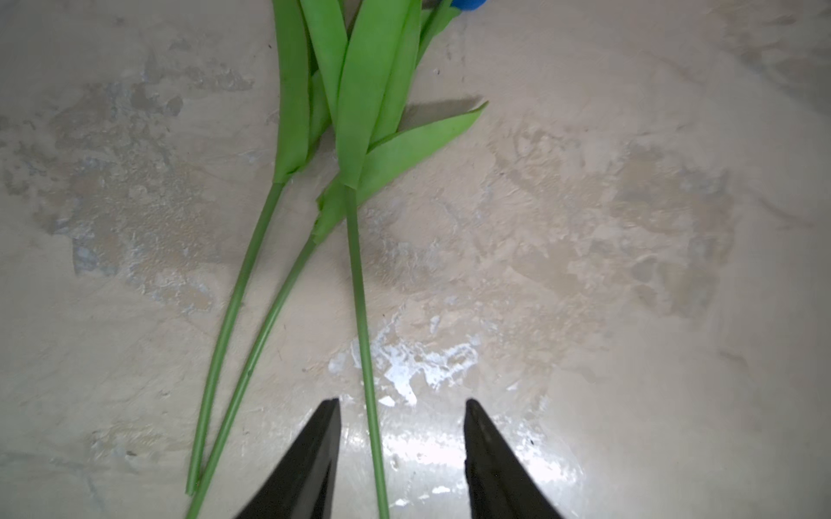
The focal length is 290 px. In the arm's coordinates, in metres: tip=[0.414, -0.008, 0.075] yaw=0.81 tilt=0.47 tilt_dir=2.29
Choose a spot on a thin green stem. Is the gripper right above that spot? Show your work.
Thin green stem: at (310, 245)
Spot straight below the gripper: (391, 353)
Offset right in the image ≈ -0.042 m
Offset up in the image ≈ 0.054 m
Image right, in the arm's axes = (cos(yaw), sin(yaw)) = (cos(0.81), sin(0.81)) = (0.689, 0.724)
Image up, in the arm's axes = (-sin(yaw), cos(yaw)) = (-0.724, 0.689)
Move = offset right × image right + offset up × image up = -0.042 × (0.689, 0.724) + 0.054 × (-0.724, 0.689) = (-0.068, 0.007) m
Target = tip + move = (0.414, -0.008) + (-0.068, 0.007) = (0.346, -0.001) m
Length of the move = √((-0.068)² + 0.007²) = 0.068 m
Lined up (within 0.02 m)? 0.068 ≥ 0.02, so no
